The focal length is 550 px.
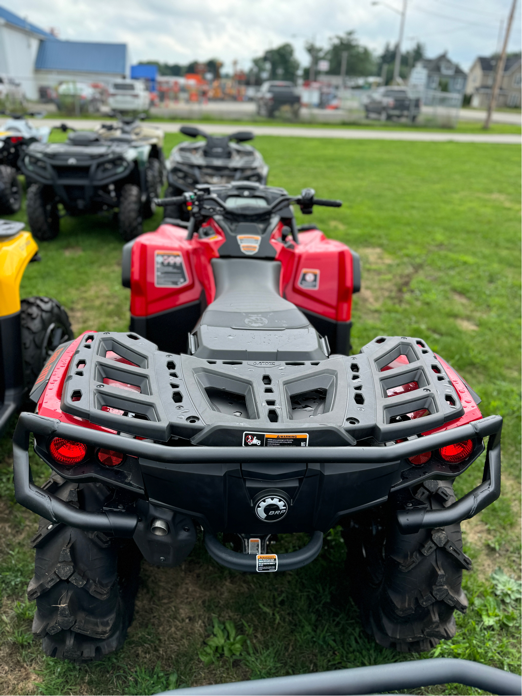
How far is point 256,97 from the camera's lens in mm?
30859

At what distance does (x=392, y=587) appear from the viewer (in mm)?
1882

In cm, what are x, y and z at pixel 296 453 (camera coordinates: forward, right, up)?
(148, 10, -29)

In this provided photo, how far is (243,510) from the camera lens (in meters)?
1.59

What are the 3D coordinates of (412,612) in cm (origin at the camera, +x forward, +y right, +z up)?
(189, 52, -91)

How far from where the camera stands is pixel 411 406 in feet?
5.39

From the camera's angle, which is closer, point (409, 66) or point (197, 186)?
point (197, 186)

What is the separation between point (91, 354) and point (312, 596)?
143 cm

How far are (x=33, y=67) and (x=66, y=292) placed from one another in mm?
52344

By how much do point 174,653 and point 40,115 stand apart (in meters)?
9.45

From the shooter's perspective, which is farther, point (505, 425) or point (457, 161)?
point (457, 161)

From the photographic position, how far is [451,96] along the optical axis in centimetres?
2397

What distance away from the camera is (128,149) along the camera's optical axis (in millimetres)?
6422

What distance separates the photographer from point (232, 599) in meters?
2.33

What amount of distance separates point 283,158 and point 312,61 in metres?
51.4

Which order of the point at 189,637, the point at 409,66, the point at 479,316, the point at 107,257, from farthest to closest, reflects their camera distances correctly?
1. the point at 409,66
2. the point at 107,257
3. the point at 479,316
4. the point at 189,637

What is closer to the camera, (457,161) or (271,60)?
(457,161)

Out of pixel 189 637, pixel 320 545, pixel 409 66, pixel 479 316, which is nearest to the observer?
pixel 320 545

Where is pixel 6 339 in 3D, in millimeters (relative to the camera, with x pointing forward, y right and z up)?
(2725, -1270, 43)

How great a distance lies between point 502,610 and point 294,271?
6.74ft

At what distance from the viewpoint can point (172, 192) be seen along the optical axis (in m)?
6.96

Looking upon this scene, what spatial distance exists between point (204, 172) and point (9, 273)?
14.9 ft

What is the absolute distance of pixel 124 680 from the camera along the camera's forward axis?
2.00 metres
